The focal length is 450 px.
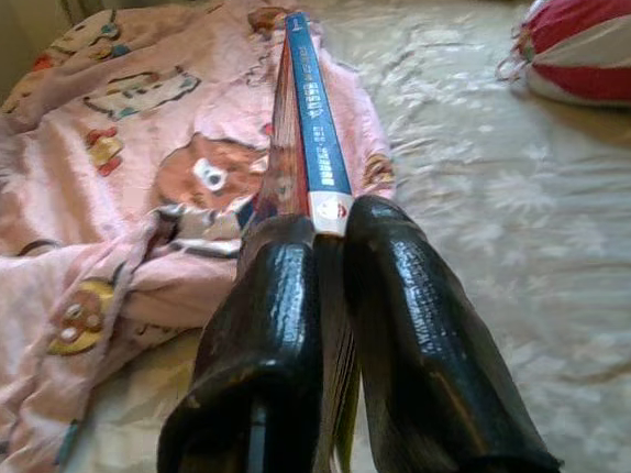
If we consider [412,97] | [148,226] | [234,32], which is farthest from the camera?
[234,32]

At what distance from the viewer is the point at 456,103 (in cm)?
78.0

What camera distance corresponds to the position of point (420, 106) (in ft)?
2.562

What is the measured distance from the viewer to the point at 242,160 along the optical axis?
66.0 cm

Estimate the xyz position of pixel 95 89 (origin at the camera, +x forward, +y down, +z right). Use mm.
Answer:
(860, -288, -435)

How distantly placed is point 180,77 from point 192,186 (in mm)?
375

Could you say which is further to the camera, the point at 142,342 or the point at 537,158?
the point at 537,158

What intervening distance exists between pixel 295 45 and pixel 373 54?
0.859 metres

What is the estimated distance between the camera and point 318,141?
11.5 centimetres

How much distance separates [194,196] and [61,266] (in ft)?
0.647

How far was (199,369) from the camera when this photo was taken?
6.8cm

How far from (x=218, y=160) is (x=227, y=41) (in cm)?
41.4

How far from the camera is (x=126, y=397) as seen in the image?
0.409 m

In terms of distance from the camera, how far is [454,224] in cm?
55.8

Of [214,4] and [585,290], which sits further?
[214,4]

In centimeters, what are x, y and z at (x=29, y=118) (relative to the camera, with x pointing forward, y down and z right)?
(77.2, -20.9, -50.7)

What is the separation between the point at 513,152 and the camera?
66.6 cm

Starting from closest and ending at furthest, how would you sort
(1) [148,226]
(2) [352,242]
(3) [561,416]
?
1. (2) [352,242]
2. (3) [561,416]
3. (1) [148,226]

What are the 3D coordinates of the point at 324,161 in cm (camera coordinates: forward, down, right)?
(10.7, -1.8, 0.2)

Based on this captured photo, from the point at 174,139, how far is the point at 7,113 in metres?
0.336

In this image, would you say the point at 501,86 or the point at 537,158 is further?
the point at 501,86

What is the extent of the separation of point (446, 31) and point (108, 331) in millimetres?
982

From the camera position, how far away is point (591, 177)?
2.012ft
